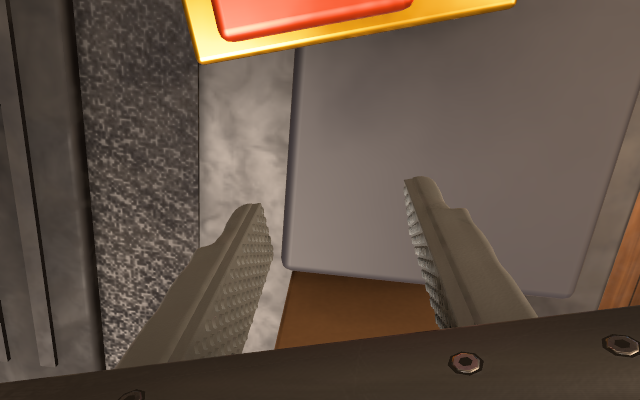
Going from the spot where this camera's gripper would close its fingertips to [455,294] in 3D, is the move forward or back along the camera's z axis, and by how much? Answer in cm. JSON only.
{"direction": "back", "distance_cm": 8.5}

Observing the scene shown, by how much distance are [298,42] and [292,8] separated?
1.09 inches

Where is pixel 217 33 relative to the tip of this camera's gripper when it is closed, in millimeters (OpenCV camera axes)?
(-57, -90, 44)

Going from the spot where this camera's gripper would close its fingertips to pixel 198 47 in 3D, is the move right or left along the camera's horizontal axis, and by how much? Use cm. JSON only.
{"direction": "left", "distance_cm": 6.7}

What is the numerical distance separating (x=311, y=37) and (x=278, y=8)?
29 mm

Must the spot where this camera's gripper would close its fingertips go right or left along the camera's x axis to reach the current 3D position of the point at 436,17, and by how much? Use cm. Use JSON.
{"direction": "right", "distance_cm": 4.9}

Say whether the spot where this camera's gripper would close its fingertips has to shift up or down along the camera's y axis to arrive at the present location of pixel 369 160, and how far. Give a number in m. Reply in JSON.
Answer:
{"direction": "up", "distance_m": 0.032}

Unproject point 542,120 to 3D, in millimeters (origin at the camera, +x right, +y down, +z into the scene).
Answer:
(129, -46, 269)

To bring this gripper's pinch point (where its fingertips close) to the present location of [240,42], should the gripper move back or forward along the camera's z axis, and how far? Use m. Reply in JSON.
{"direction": "forward", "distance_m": 0.045}

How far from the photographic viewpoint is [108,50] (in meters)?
0.38

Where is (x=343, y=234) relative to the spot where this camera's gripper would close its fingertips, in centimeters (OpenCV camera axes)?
(0.9, 1.5, 11.6)

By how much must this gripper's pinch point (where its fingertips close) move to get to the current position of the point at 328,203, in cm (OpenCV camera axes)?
(-0.1, -0.5, 10.9)

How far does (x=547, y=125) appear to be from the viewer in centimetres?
27.0

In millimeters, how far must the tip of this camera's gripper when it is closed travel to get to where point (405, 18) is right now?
107

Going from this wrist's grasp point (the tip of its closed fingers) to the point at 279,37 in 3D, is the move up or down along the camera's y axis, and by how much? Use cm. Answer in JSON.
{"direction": "up", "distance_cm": 8.7}

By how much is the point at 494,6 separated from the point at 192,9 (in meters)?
0.14

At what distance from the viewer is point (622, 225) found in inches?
16.31

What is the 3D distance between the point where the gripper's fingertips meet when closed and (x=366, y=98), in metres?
0.11

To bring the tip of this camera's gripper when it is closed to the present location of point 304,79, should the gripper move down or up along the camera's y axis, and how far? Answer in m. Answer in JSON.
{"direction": "up", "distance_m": 0.077}

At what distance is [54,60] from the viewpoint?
37.1 centimetres
